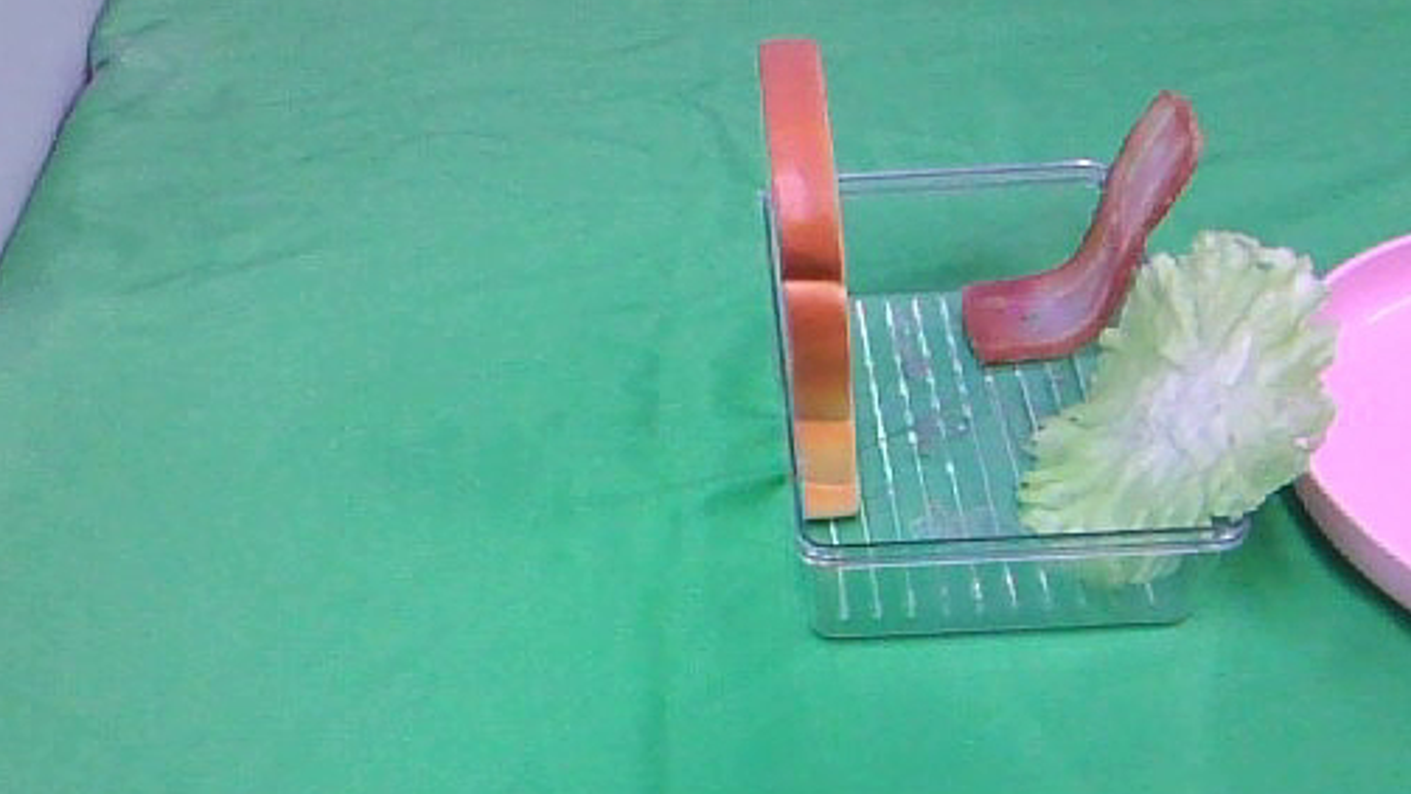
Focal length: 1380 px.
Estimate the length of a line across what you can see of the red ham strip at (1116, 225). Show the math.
Actual size ≈ 10.7 cm
Opposite edges: (984, 361), (1202, 139)
Size in the image = √((1202 - 984)² + (361 - 139)²) = 311 px
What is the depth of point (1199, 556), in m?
0.415
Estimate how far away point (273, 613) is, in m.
0.461
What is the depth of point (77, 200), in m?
0.618
